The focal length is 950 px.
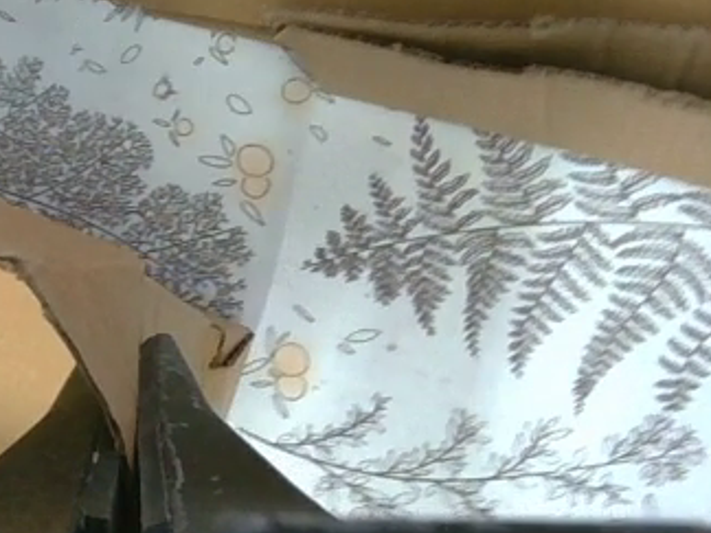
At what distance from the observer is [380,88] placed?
25.8 centimetres

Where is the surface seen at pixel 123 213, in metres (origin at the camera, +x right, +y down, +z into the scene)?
(-0.071, -0.016, 0.286)

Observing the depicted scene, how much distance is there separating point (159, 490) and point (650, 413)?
0.700 feet

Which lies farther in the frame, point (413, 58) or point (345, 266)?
point (345, 266)

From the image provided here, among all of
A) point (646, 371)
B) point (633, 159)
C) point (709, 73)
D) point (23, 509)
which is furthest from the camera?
point (646, 371)

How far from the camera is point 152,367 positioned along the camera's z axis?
0.404 feet

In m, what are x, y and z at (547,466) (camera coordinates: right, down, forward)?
(0.050, 0.054, 0.276)

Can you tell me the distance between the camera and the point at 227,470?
0.090 meters

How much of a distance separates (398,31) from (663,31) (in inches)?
2.07

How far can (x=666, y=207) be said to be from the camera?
279mm

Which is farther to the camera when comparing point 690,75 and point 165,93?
point 165,93

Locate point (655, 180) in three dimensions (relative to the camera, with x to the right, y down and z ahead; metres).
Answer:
(0.078, -0.023, 0.279)

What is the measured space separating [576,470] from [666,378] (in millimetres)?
34

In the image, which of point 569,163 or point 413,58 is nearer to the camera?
point 413,58

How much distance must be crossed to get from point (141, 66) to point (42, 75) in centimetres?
3.3

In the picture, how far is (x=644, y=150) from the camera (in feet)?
0.794

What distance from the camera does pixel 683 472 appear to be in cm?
27.4

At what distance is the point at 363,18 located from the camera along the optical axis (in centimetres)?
21.4

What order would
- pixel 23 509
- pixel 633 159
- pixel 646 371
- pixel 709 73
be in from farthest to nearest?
pixel 646 371 > pixel 633 159 > pixel 709 73 > pixel 23 509

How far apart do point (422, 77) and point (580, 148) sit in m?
0.051

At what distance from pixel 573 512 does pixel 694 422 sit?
3.9 cm

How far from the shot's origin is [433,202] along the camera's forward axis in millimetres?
282

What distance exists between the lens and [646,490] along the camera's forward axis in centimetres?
27.4
